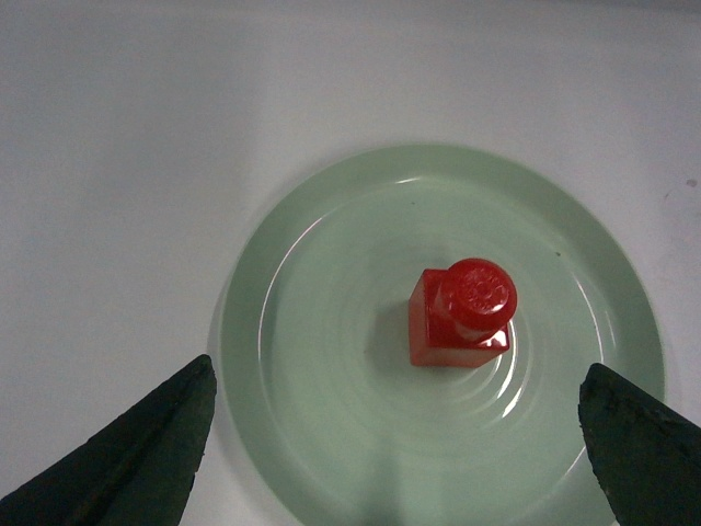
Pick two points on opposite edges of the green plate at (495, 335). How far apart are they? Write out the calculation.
Physical size ≈ 18.9 cm
Edges: (221, 335), (658, 335)
Size in the image = 658 - 221 = 437 px
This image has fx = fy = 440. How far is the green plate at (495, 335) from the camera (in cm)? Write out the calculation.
Distance = focal length × physical size / size in the image = 440 × 18.9 / 437 = 19.0 cm
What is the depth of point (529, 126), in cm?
25.7
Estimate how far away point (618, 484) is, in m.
0.086
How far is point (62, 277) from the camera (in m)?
0.204
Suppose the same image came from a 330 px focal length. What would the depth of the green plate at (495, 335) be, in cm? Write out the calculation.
Distance = focal length × physical size / size in the image = 330 × 18.9 / 437 = 14.3 cm
